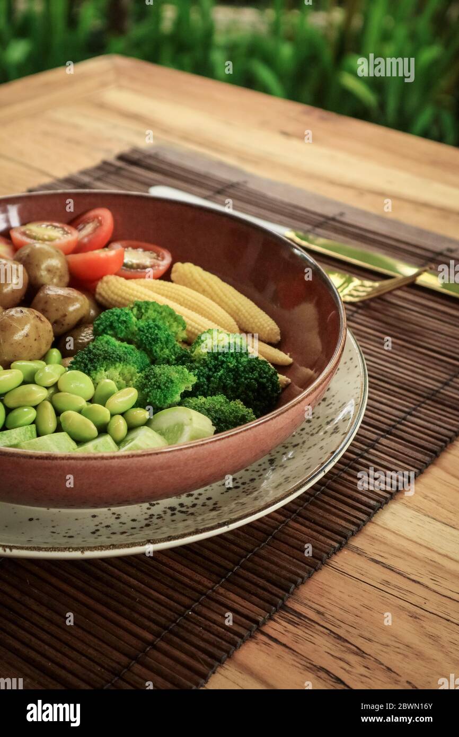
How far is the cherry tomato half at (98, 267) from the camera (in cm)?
78.1
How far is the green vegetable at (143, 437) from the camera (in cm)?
66.2
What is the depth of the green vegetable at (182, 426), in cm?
67.1
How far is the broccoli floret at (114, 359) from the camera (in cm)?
70.9
